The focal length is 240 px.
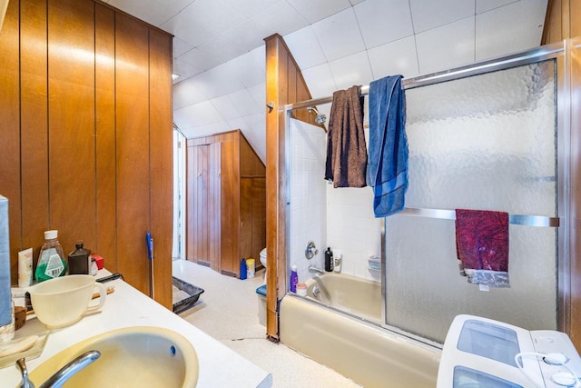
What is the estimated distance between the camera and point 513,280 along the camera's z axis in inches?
47.4

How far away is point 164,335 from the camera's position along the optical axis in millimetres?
723

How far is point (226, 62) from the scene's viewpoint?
7.16 feet

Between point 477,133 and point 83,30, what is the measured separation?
7.23ft

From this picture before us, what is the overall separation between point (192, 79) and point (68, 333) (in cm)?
240

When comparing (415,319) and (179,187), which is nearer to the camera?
(415,319)

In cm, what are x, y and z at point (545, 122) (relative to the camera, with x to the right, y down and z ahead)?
(115, -32, 109)

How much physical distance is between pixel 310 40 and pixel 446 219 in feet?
5.03

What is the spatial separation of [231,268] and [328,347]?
1.92 metres

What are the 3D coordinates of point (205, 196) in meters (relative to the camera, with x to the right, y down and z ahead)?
(-1.24, 0.04, 3.54)

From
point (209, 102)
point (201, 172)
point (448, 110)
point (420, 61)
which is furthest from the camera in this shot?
point (201, 172)

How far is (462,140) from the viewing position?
4.22 feet

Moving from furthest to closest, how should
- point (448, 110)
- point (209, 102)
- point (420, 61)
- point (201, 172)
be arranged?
point (201, 172)
point (209, 102)
point (420, 61)
point (448, 110)

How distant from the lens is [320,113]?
2.22 m

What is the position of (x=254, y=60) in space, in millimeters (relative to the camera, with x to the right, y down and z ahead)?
(-308, -1147, 2080)

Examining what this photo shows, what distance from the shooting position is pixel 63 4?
4.18ft

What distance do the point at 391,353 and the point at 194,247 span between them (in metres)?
3.14

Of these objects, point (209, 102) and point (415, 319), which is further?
point (209, 102)

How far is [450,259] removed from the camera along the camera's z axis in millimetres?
1334

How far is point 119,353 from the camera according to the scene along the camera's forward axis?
2.45 feet

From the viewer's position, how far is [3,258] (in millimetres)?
397

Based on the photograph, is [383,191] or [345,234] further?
[345,234]

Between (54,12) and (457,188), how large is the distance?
230cm
